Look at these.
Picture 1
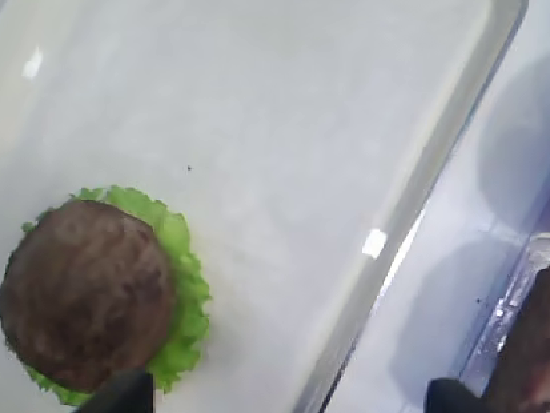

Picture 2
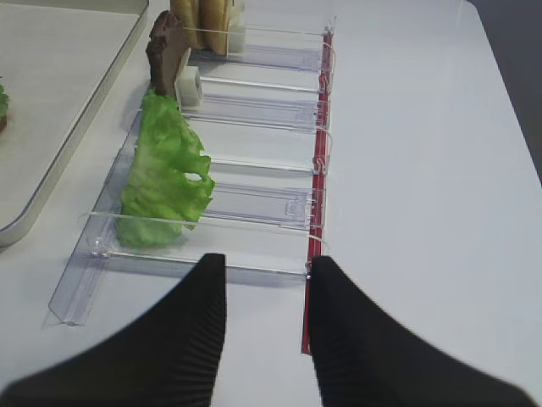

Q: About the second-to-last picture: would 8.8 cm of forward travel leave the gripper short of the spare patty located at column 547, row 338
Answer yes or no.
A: yes
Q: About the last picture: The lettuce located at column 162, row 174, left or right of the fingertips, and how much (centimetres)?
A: left 7.8
